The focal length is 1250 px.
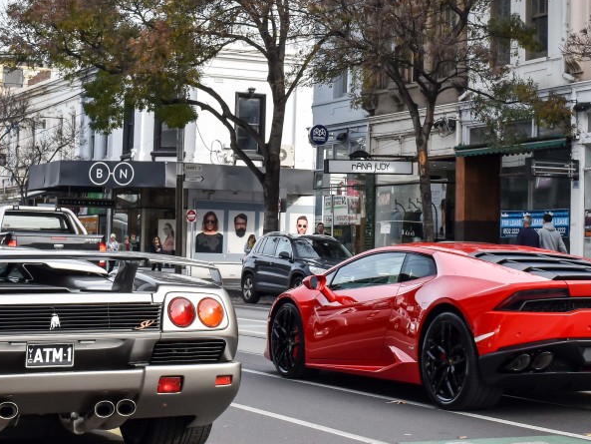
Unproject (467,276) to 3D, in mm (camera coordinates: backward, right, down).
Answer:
(-9893, 1362, 432)

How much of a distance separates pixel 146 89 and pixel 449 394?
22308 mm

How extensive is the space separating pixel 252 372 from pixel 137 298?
5966mm

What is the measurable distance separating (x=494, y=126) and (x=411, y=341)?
1749cm

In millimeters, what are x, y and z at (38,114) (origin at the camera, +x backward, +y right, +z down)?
(-58198, -11880, -4989)

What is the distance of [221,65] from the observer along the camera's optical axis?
48.9m

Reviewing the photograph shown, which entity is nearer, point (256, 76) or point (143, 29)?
point (143, 29)

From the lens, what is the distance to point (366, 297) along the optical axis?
11.1 m

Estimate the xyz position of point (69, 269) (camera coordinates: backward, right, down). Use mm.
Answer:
(-7953, -1418, 297)

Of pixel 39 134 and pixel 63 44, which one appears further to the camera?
pixel 39 134

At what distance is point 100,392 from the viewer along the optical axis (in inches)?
270

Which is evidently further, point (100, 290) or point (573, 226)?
point (573, 226)

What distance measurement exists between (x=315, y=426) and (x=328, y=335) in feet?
8.40

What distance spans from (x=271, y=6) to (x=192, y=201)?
61.3 feet

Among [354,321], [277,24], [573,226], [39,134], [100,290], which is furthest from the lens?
[39,134]

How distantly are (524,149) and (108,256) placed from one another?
22330mm

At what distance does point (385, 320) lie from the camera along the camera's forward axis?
10779mm

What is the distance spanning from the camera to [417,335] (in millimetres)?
10322

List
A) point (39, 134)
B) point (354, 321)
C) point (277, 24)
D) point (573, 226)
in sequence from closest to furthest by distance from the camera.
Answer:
1. point (354, 321)
2. point (573, 226)
3. point (277, 24)
4. point (39, 134)

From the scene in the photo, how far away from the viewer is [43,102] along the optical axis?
5822 cm

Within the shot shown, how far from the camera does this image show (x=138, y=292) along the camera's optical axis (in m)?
7.17

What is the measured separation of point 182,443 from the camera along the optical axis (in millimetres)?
7804

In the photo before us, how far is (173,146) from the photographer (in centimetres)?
4950
